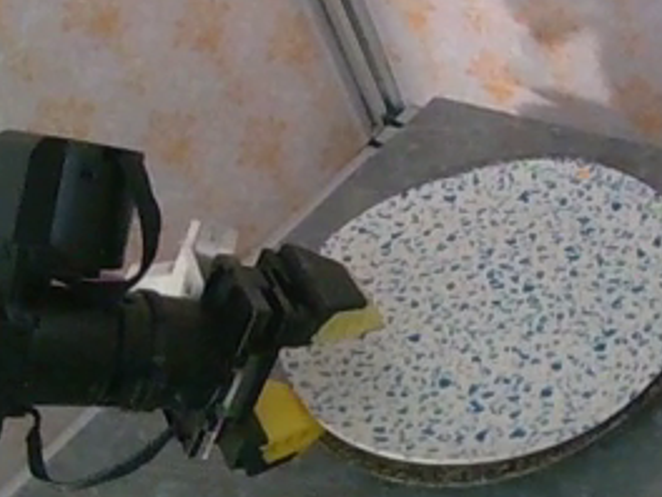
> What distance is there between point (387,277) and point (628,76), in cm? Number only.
22.5
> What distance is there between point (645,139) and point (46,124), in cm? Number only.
44.2
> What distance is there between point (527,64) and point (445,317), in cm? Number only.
23.6
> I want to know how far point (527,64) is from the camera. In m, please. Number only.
0.750
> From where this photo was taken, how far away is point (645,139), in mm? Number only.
714
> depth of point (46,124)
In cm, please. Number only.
72.7
